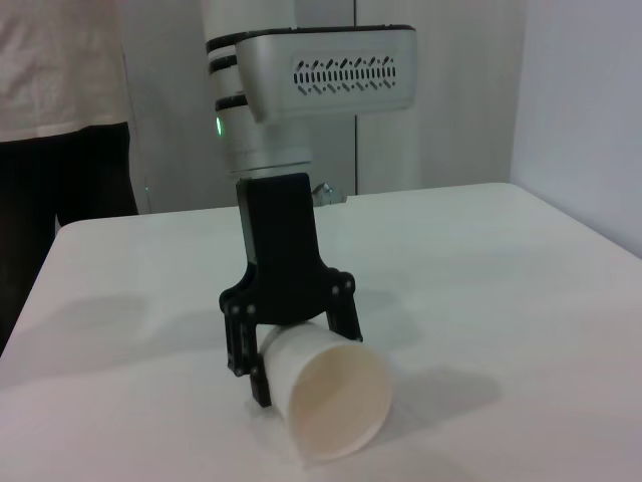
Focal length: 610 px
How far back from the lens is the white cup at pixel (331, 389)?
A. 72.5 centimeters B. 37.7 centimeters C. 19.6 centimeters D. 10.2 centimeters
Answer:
B.
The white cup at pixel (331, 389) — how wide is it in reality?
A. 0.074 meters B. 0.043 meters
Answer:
A.
